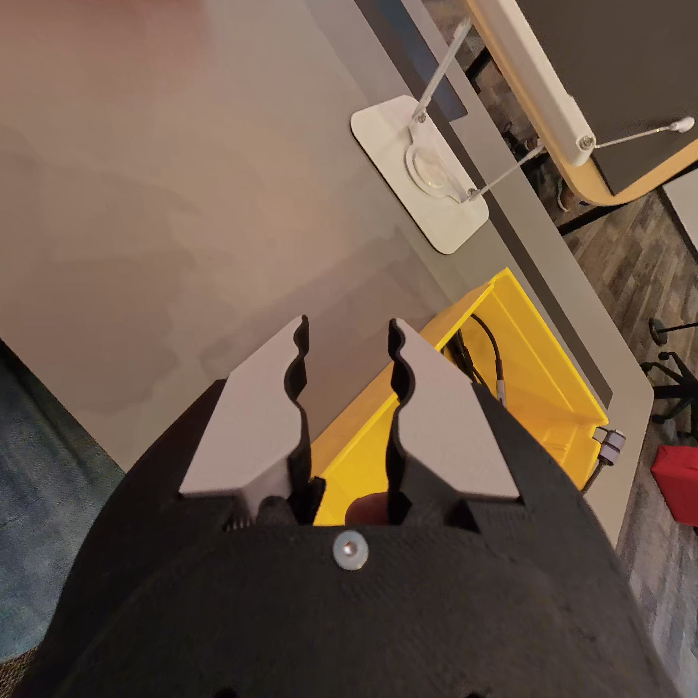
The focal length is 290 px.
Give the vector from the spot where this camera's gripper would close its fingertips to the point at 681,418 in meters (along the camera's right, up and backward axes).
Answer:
(2.622, -0.562, -2.160)

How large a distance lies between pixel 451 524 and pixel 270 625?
0.139ft

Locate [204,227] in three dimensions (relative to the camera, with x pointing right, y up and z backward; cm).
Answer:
(-13.5, 11.4, -27.4)

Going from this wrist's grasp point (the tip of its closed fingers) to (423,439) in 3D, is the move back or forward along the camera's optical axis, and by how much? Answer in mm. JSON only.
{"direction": "back", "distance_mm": 78}

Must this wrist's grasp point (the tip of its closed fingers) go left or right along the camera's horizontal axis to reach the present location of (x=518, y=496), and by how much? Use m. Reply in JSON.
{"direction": "right", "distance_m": 0.036}

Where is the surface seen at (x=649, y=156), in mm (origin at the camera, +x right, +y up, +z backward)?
(288, 185, -281)

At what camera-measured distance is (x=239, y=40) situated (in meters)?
0.334

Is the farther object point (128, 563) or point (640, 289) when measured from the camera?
point (640, 289)

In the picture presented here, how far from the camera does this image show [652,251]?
2826 mm

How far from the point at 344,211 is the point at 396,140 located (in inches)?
6.42

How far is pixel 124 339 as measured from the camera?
0.228 metres

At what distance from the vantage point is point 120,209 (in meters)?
0.245

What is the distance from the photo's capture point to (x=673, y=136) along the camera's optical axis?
0.899 ft

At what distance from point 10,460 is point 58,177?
21.7cm

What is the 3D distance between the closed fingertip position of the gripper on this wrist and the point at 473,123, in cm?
58.3

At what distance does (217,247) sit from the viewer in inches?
10.86

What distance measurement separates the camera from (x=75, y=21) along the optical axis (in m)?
0.258

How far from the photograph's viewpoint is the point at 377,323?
342mm

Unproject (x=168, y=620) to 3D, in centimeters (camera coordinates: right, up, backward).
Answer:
(-2.6, -3.9, -4.2)

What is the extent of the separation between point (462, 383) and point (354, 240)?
0.296 m

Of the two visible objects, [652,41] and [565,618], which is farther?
[652,41]

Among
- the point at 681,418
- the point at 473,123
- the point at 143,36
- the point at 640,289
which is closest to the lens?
the point at 143,36

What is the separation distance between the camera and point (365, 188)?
37.5 cm

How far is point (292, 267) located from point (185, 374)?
0.480 feet

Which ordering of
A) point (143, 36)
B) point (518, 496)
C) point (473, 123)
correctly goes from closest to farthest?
point (518, 496), point (143, 36), point (473, 123)

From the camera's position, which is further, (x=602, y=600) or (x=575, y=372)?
(x=575, y=372)

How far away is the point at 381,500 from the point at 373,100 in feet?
1.682
